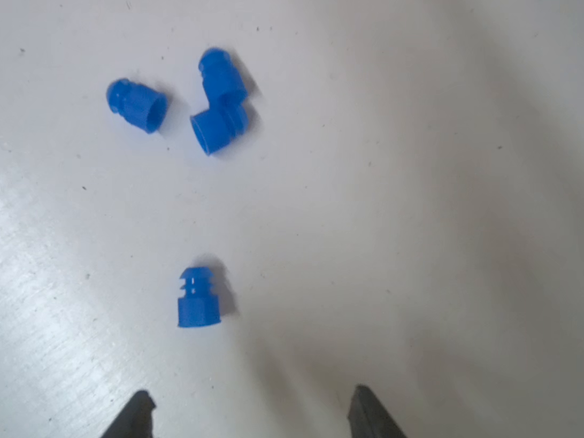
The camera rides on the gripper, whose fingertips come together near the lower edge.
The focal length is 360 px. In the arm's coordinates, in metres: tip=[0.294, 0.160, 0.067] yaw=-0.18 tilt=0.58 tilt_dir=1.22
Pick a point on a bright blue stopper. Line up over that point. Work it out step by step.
Bright blue stopper: at (197, 306)
Going straight down, the gripper lands at: (229, 349)
Error right in the picture: about -0.014 m
Error up in the picture: about 0.019 m
Picture right, in the arm's axes = (cos(yaw), sin(yaw)) = (cos(-0.18), sin(-0.18)) = (0.984, -0.179)
Picture up, in the arm's axes = (-sin(yaw), cos(yaw)) = (0.179, 0.984)
Move = error right * picture right + error up * picture up = -0.014 * (0.984, -0.179) + 0.019 * (0.179, 0.984) = (-0.010, 0.021) m
Goal = tip + move = (0.294, 0.160) + (-0.010, 0.021) = (0.284, 0.181) m
Distance to move = sqrt((-0.010)^2 + 0.021^2) = 0.023 m
Lined up before moving (within 0.02 m)? 0.023 >= 0.02, so no
